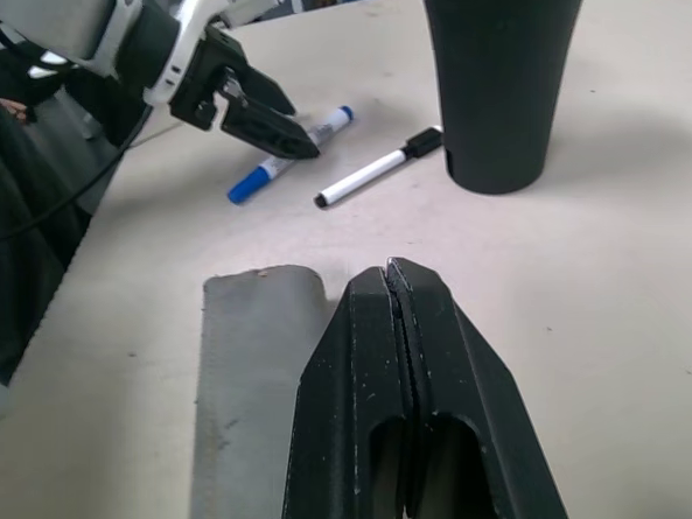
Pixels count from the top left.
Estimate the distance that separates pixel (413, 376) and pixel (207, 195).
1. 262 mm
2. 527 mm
1.
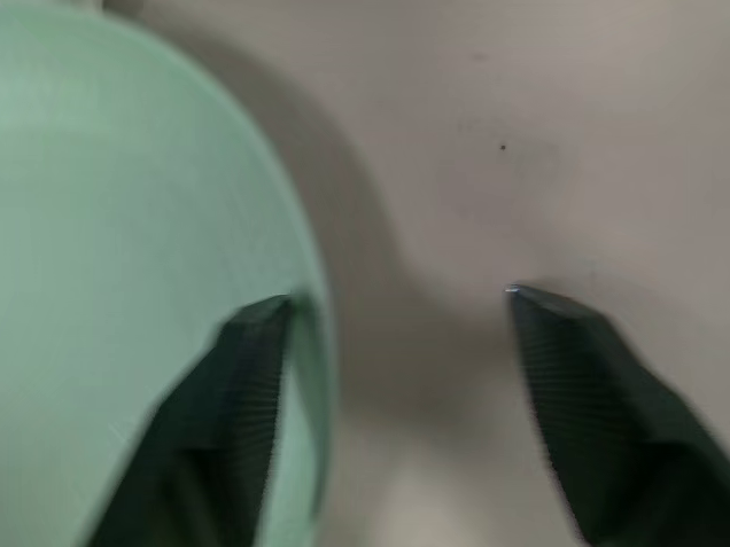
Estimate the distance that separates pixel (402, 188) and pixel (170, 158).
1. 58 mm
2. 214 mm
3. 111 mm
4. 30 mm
1.
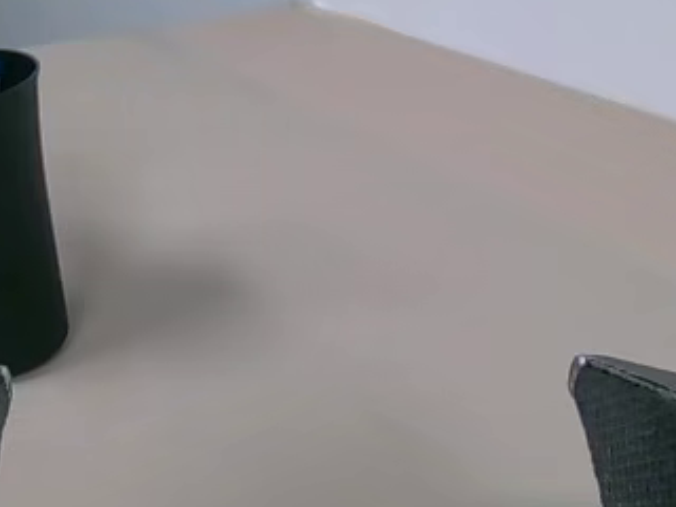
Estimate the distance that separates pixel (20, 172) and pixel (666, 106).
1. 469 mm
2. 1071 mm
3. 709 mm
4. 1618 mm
1.
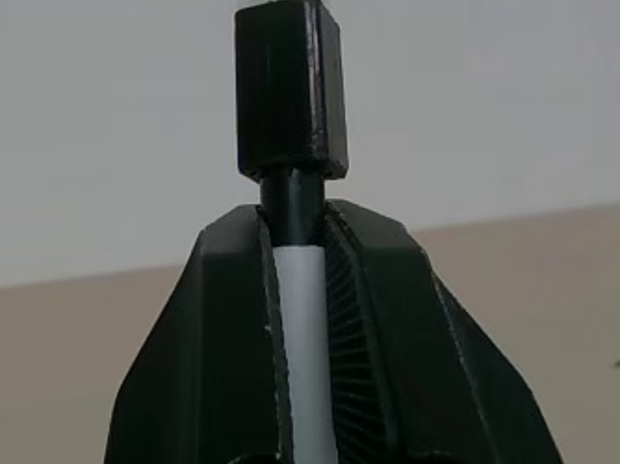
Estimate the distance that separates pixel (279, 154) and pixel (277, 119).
5 mm.
